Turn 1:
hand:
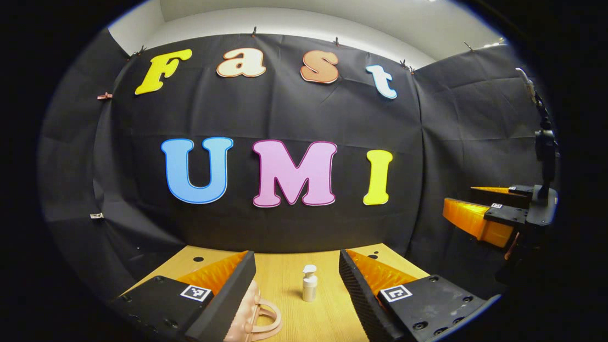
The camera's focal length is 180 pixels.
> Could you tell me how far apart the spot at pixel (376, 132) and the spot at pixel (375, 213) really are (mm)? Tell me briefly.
approx 465 mm
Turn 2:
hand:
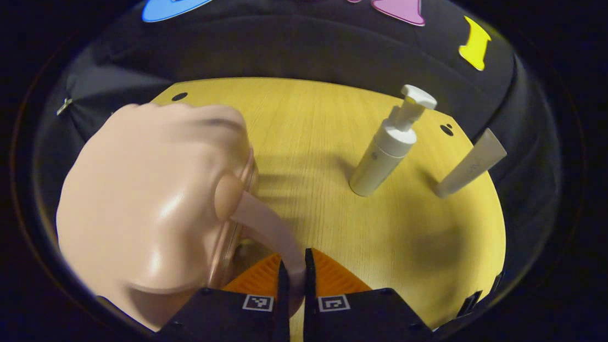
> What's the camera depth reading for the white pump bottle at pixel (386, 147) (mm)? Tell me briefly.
It's roughly 186 mm from the lens.
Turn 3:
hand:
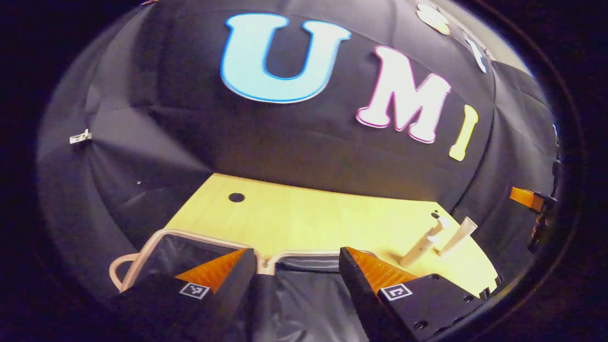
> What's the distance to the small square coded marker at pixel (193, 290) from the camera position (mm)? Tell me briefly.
The camera is 58 mm from the small square coded marker at pixel (193, 290).
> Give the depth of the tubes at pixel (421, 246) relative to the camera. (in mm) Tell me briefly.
I'd say 337 mm.
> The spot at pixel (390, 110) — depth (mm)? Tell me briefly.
481 mm, roughly.
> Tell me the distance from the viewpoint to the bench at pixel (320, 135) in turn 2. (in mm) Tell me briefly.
Looks like 348 mm.
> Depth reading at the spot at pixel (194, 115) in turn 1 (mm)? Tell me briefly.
It's about 670 mm away.
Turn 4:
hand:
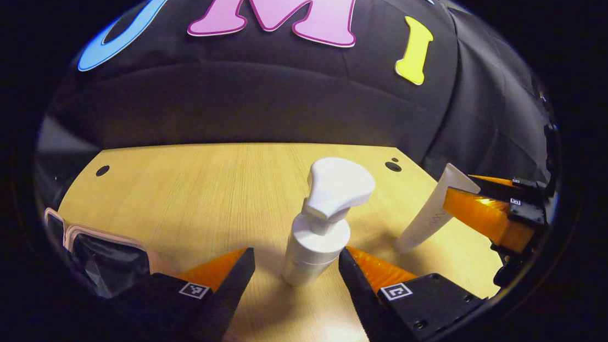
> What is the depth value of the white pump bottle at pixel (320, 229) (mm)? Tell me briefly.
Roughly 103 mm from the viewpoint.
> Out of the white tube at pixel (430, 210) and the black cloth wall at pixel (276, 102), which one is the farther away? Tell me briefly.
It would be the black cloth wall.
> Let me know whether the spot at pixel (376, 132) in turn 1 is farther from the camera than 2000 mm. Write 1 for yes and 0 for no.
0
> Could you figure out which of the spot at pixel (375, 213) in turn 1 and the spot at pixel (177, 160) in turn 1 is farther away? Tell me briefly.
The spot at pixel (375, 213) in turn 1, by depth.
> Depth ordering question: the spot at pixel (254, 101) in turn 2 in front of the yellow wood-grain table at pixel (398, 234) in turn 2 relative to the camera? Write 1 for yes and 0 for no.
0
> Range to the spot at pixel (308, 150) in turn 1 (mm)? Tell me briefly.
Roughly 760 mm.
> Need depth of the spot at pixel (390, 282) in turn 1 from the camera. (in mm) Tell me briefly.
The spot at pixel (390, 282) in turn 1 sits about 78 mm away.
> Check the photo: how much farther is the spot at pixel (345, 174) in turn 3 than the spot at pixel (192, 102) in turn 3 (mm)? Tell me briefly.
Just about 214 mm.
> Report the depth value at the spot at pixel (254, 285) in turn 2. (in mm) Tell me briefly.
Roughly 82 mm from the viewpoint.
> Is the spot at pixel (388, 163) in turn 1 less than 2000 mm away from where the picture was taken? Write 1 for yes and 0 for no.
1
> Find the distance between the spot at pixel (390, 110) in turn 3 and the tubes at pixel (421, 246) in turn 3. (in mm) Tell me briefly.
~455 mm
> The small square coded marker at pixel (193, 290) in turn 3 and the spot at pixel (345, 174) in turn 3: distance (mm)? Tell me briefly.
Just about 616 mm.
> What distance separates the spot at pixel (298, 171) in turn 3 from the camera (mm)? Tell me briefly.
It's about 631 mm away.
